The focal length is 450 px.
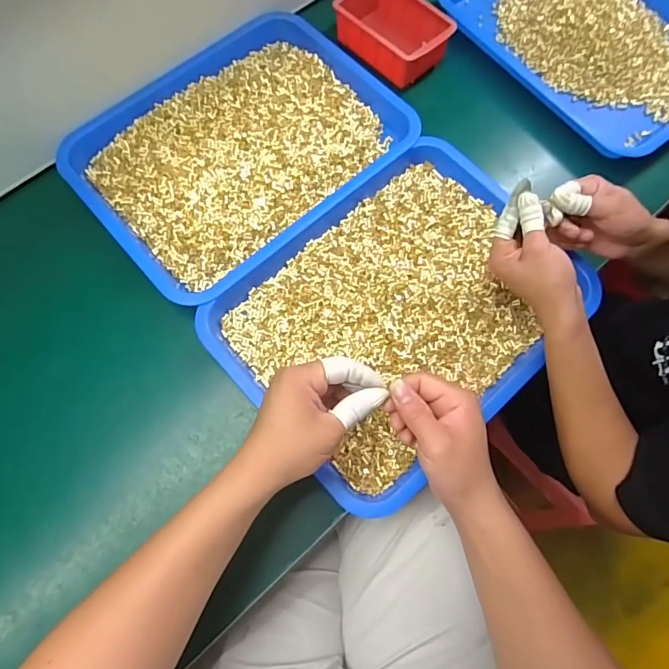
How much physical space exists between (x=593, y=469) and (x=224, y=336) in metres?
0.399

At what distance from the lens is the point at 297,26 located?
615mm

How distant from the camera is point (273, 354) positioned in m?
0.504

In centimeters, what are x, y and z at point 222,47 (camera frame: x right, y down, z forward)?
(-15.1, -38.8, 61.3)

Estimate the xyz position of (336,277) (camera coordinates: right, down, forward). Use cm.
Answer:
(0.2, -6.7, 53.2)

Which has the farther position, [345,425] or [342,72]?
[342,72]

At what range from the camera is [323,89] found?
60.2cm

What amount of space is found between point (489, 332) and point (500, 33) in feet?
1.529

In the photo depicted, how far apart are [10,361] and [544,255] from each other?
0.687 meters

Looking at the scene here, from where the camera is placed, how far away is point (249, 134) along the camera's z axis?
0.578 metres

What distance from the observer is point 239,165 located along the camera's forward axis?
1.860ft

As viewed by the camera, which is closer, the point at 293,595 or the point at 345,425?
the point at 345,425

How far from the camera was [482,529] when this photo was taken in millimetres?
368

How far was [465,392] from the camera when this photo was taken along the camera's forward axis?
38.9 centimetres

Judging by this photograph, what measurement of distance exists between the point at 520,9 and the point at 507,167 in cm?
21.5

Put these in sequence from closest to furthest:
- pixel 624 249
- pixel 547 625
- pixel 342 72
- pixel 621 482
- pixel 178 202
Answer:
1. pixel 547 625
2. pixel 621 482
3. pixel 624 249
4. pixel 178 202
5. pixel 342 72

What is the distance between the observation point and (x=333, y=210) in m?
0.550

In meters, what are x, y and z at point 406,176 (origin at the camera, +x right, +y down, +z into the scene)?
(0.092, -0.201, 0.579)

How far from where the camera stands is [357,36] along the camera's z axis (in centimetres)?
61.5

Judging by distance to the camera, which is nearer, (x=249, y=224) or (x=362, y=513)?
(x=362, y=513)

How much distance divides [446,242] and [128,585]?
0.463 meters

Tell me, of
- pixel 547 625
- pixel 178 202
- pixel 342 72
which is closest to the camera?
pixel 547 625

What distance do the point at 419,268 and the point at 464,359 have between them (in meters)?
0.119
